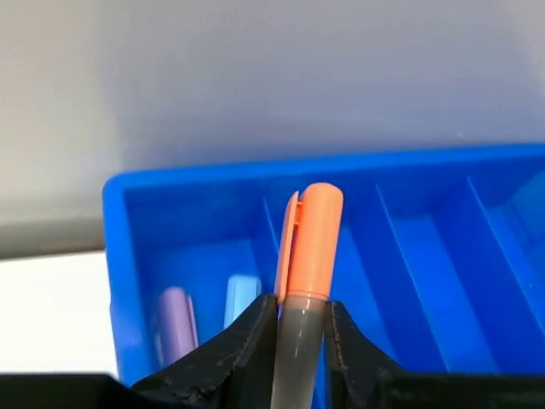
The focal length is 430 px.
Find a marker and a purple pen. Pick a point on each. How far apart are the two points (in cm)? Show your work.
Marker: at (312, 216), depth ~ 14.5 cm
Purple pen: at (176, 312), depth ~ 26.4 cm
Gap in the image plane ~ 9.7 cm
Depth gap = 26.4 - 14.5 = 11.9 cm
Distance = sqrt(gap in the image plane**2 + depth gap**2) = sqrt(9.7**2 + 11.9**2) = 15.4 cm
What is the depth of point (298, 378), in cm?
13.2
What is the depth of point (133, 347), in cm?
19.4
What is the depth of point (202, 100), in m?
0.223
